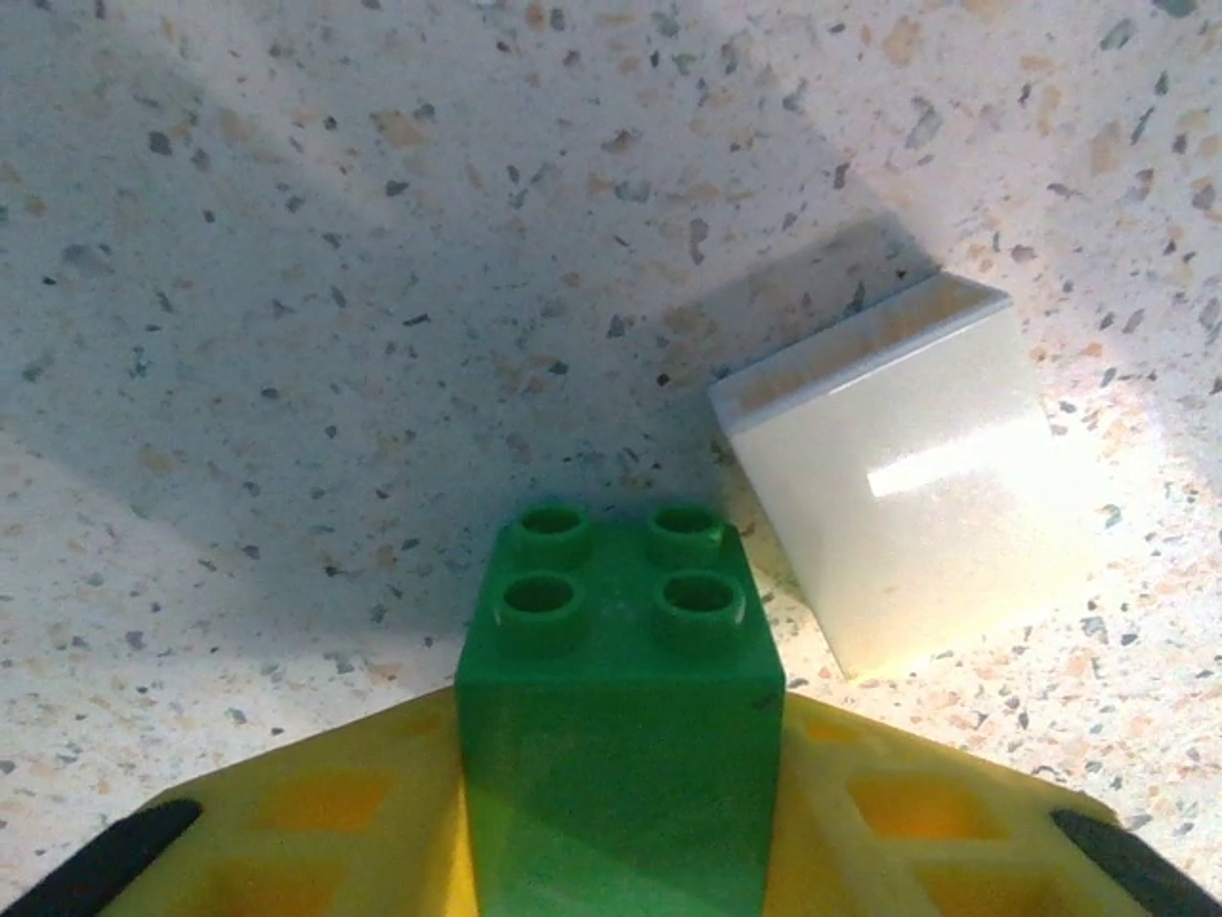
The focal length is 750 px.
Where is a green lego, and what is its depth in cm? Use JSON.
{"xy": [621, 679], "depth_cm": 7.1}
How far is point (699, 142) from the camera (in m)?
0.082
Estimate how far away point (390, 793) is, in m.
0.065
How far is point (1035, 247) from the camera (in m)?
0.086
